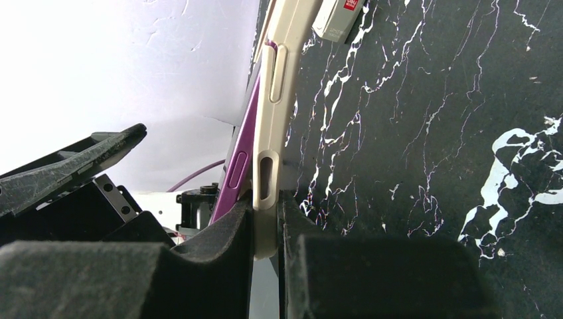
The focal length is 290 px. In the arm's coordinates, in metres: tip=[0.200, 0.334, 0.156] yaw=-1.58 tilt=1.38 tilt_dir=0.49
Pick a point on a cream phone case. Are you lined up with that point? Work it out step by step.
Cream phone case: at (273, 133)
Going straight down, the gripper lands at: (451, 198)
Error right in the picture ≈ 0.045 m (measured in the arm's xy plane; from this camera angle, the point appears left of the landing spot)
Error up in the picture ≈ 0.021 m
Picture right, in the arm's axes = (cos(yaw), sin(yaw)) = (cos(-1.58), sin(-1.58)) = (-0.009, -1.000)
Picture up, in the arm's axes = (-sin(yaw), cos(yaw)) = (1.000, -0.009)
Move = error right × picture right + error up × picture up = 0.045 × (-0.009, -1.000) + 0.021 × (1.000, -0.009) = (0.021, -0.045) m
Target = tip + move = (0.200, 0.334) + (0.021, -0.045) = (0.221, 0.289) m
Distance to move = √(0.021² + (-0.045)²) = 0.050 m
Lined up (within 0.02 m)? 0.050 ≥ 0.02, so no
